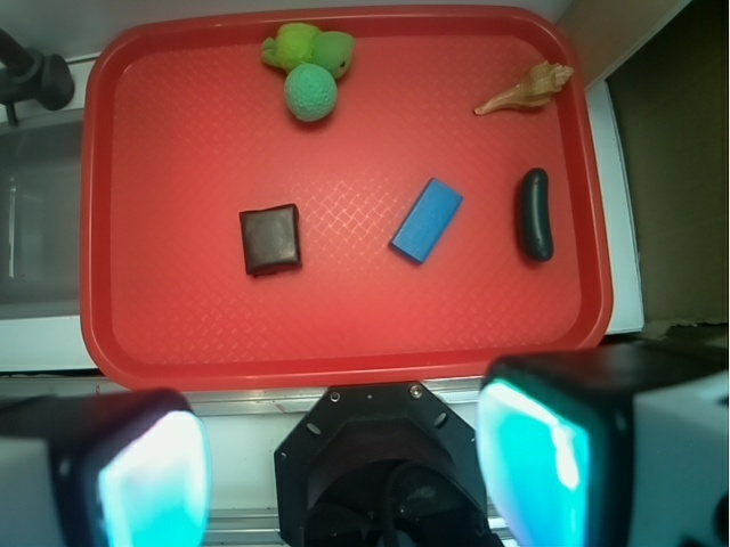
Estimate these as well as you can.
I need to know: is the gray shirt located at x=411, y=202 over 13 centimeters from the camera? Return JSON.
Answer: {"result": null}
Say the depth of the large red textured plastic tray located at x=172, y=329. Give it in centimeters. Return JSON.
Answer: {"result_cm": 29.4}
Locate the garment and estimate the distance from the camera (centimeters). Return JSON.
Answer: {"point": null, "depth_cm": null}
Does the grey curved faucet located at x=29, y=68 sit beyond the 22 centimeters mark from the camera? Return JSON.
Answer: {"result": true}
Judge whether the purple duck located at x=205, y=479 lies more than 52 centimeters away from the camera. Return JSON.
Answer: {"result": null}
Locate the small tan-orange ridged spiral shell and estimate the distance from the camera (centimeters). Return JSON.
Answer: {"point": [527, 89], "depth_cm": 29.5}
